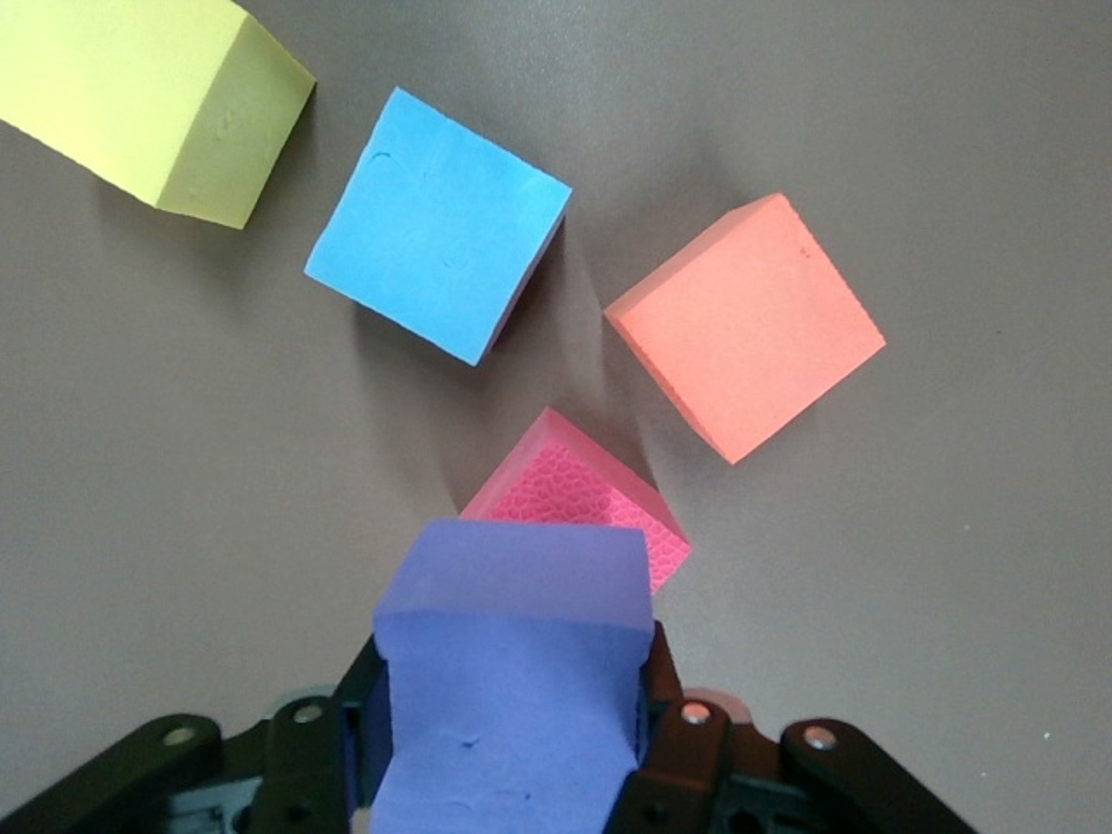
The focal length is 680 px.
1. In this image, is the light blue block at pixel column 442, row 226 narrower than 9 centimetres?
yes
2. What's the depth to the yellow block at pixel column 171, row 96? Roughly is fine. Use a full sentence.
From the viewpoint of this photo, the yellow block at pixel column 171, row 96 is 0.19 metres away.
